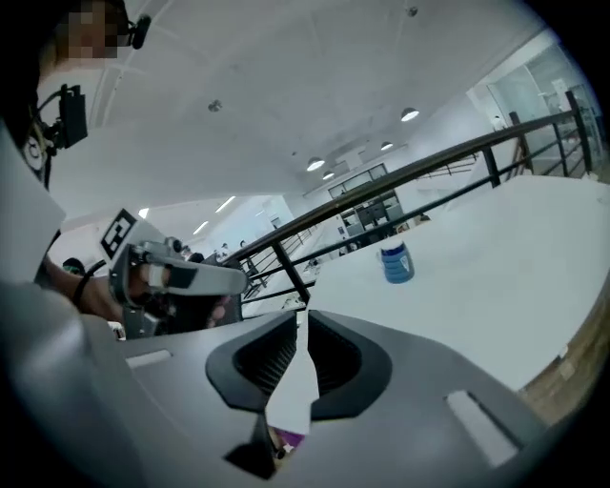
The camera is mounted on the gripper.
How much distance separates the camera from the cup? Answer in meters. 0.298 m
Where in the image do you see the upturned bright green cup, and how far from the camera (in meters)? I'd need a view that shows the upturned bright green cup, and this one doesn't.
